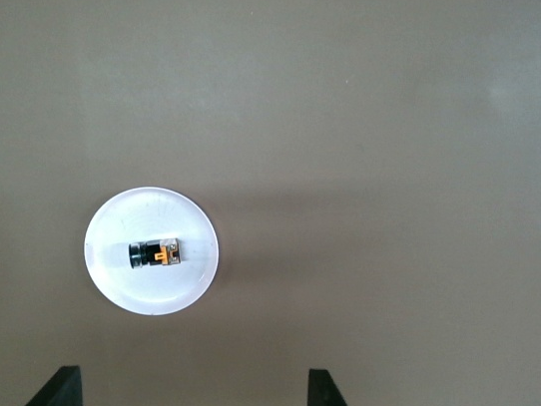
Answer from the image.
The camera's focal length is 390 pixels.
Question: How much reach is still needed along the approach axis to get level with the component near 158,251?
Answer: About 0.356 m, forward only.

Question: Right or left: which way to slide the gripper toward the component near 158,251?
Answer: The answer is left.

